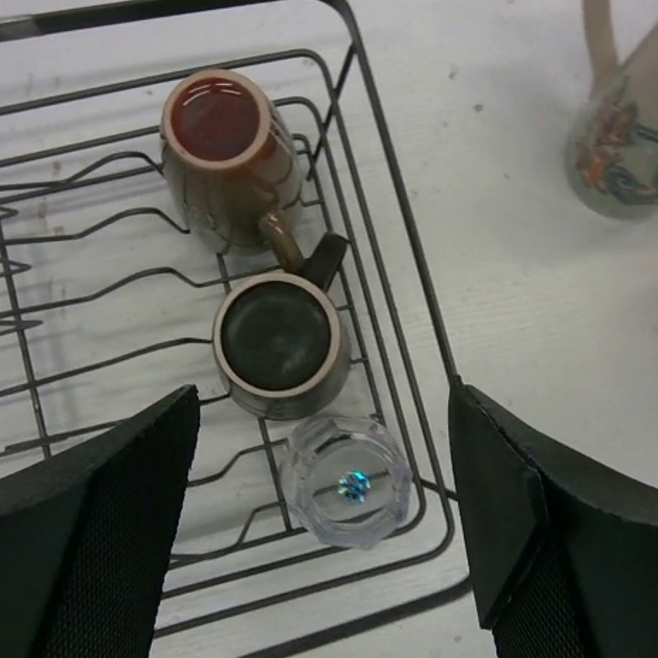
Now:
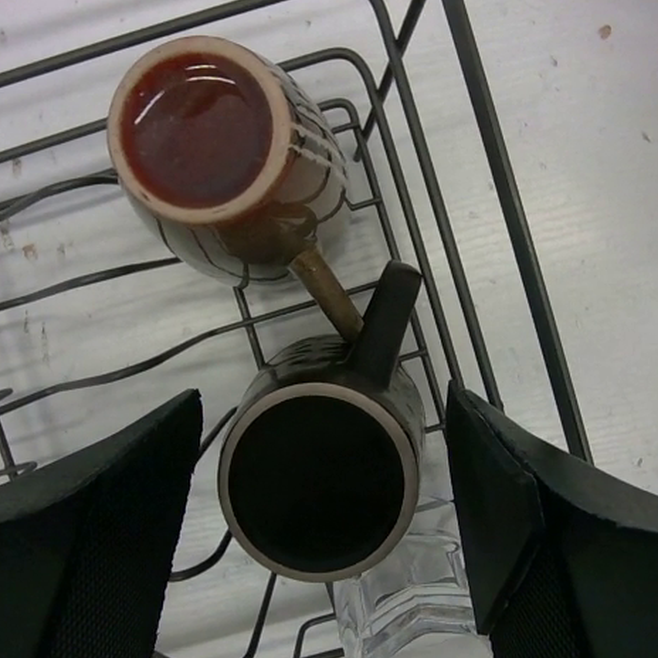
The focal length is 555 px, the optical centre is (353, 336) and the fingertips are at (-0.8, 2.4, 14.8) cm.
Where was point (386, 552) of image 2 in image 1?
[320, 378]
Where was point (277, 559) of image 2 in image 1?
[250, 377]
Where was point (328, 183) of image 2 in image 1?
[290, 174]
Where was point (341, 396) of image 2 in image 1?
[294, 282]
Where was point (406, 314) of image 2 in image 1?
[337, 255]
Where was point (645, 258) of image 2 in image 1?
[507, 256]
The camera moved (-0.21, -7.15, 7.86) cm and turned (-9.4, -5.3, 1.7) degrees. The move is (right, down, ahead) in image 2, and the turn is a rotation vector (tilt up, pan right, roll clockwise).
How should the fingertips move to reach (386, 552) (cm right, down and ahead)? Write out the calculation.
Same point in image 1: (320, 378)
Lens distortion: small
With the camera's turn undone = (320, 378) rotated by (9.4, 5.3, -1.7) degrees = (371, 287)
Disparity in y = 287 - 552 = -265 px
Pixels from centre = 287 - 336 = -49 px
Depth = (focal length * move down - pixels from centre * move ahead) / disparity = (555 * (-7.15) - (-49) * 7.86) / (-265) = (-3968.25 - (-385.14)) / (-265) = -3583.11 / (-265) = 13.5 cm
Right of the camera = (x - centre x) * depth / focal length = (386 - 353) * 13.5 / 555 = 0.8 cm
Down from the camera = (y - centre y) * depth / focal length = (552 - 336) * 13.5 / 555 = 5.3 cm
From the fingertips = (right, down, depth) - fingertips = (0.8, 5.3, 13.5) - (-0.8, 2.4, 14.8) = (1.6, 2.9, -1.3) cm
If I closed now, would that point be between the fingertips? maybe
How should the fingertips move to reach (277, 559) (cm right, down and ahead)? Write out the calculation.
Same point in image 1: (250, 377)
Lens distortion: small
With the camera's turn undone = (250, 377) rotated by (9.4, 5.3, -1.7) degrees = (302, 288)
Disparity in y = 288 - 559 = -271 px
Pixels from centre = 288 - 336 = -48 px
Depth = (focal length * move down - pixels from centre * move ahead) / disparity = (555 * (-7.15) - (-48) * 7.86) / (-271) = (-3968.25 - (-377.28)) / (-271) = -3590.97 / (-271) = 13.3 cm
Right of the camera = (x - centre x) * depth / focal length = (277 - 353) * 13.3 / 555 = -1.8 cm
Down from the camera = (y - centre y) * depth / focal length = (559 - 336) * 13.3 / 555 = 5.3 cm
From the fingertips = (right, down, depth) - fingertips = (-1.8, 5.3, 13.3) - (-0.8, 2.4, 14.8) = (-1.0, 2.9, -1.5) cm
If I closed now, would that point be between the fingertips? maybe
